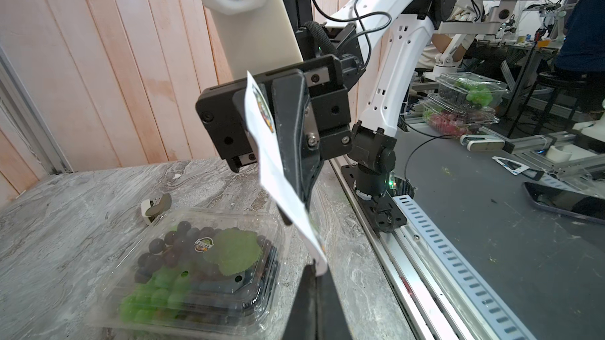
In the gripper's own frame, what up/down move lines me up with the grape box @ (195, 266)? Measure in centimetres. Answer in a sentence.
The gripper's vertical error to the grape box @ (195, 266), expressed in its own frame, is 16.6 centimeters down.
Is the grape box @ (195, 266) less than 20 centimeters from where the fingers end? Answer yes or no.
no
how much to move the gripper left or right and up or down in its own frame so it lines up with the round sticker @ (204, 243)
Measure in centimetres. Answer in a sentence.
You'd move 15.0 centimeters to the left and 15.9 centimeters down.
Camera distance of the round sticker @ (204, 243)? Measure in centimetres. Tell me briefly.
Roughly 30.2 centimeters.
